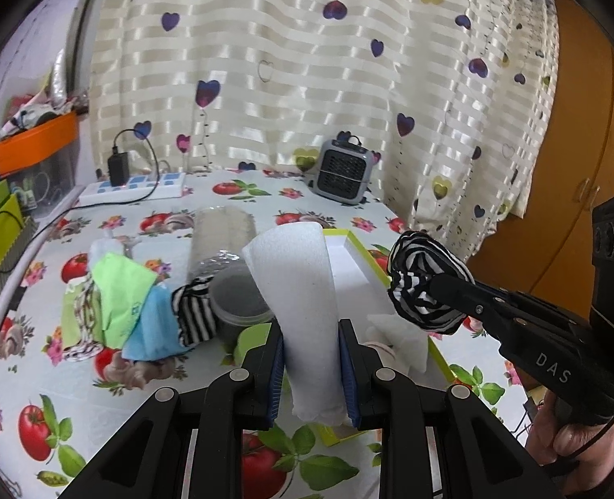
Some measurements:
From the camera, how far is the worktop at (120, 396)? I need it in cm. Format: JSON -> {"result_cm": 16}
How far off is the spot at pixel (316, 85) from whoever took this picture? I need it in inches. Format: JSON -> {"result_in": 20}
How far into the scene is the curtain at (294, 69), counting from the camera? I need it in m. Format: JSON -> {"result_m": 0.47}
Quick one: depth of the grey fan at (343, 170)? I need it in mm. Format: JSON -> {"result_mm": 514}
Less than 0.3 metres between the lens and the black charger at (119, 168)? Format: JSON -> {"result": false}
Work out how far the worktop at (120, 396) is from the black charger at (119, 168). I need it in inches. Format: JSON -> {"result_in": 17}
